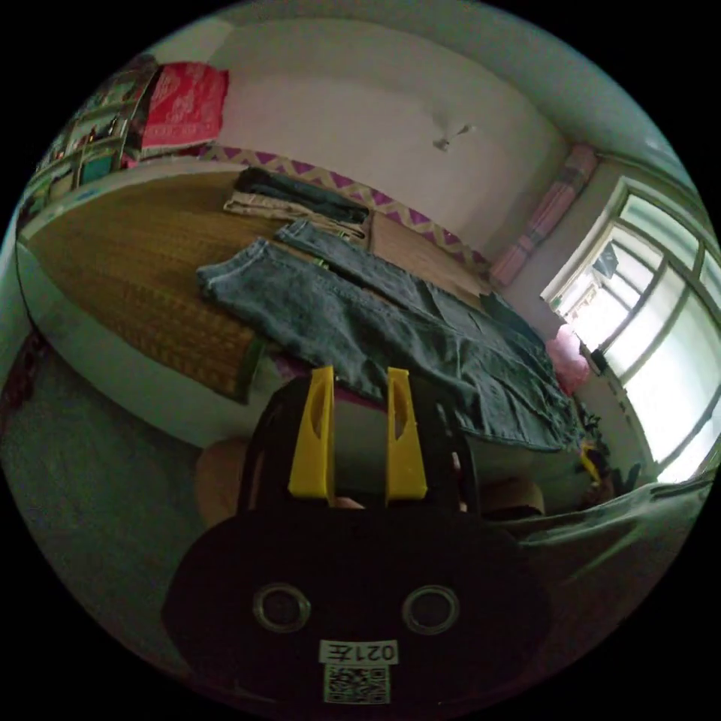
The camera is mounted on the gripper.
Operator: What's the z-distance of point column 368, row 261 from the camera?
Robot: I'd estimate 58.6 cm.
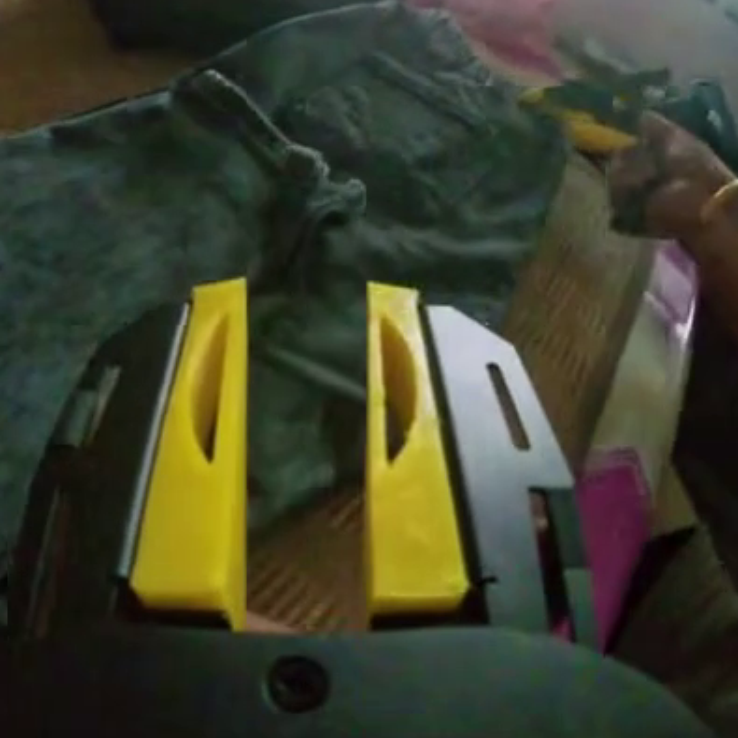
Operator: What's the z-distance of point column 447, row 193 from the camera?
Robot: I'd estimate 44.7 cm.
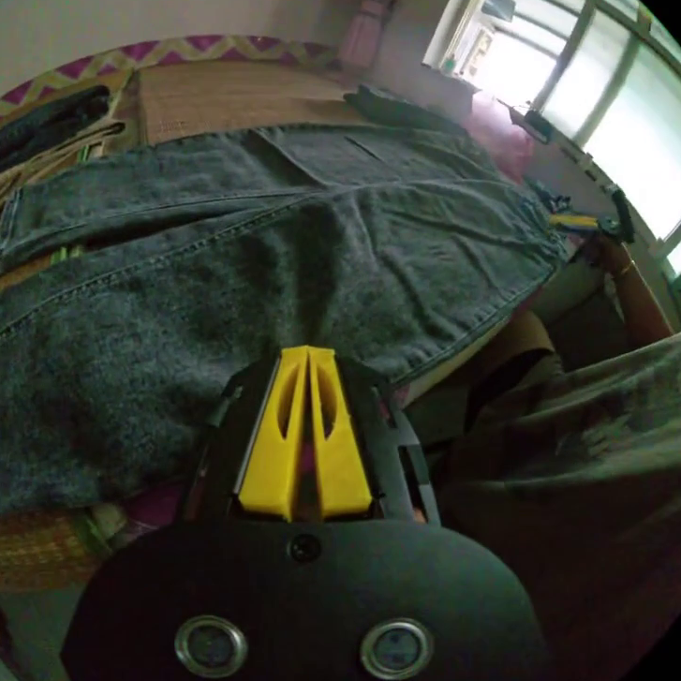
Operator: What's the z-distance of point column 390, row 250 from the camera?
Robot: I'd estimate 32.5 cm.
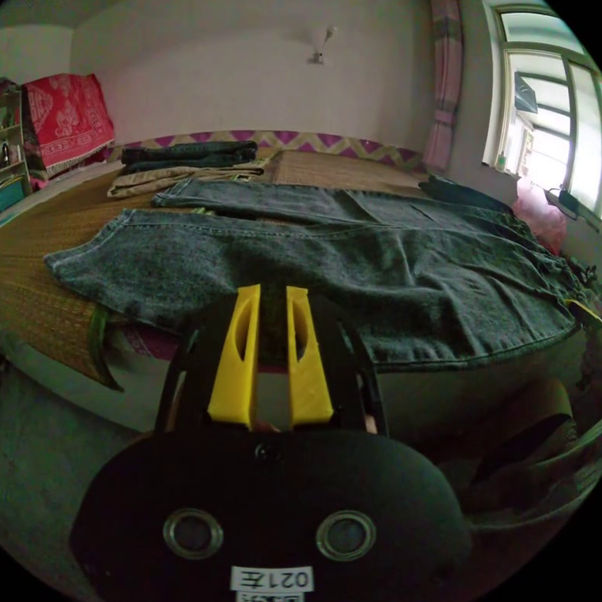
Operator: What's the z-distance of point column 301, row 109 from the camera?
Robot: I'd estimate 161.4 cm.
